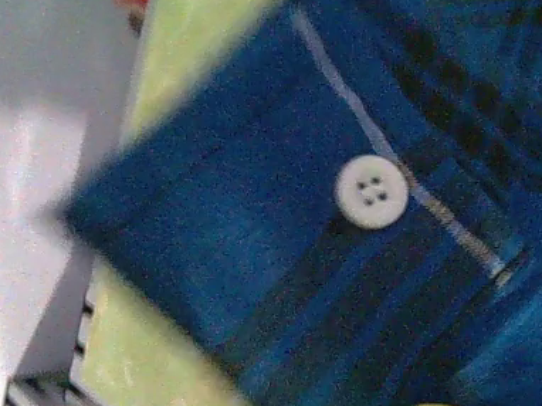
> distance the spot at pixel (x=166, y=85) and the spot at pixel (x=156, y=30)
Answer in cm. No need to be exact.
Close to 4 centimeters.
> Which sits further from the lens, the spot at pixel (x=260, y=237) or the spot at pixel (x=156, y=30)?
The farther one is the spot at pixel (x=156, y=30).
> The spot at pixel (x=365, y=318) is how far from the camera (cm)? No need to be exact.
Estimated at 10 centimeters.
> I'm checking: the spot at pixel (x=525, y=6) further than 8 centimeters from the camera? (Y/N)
Y
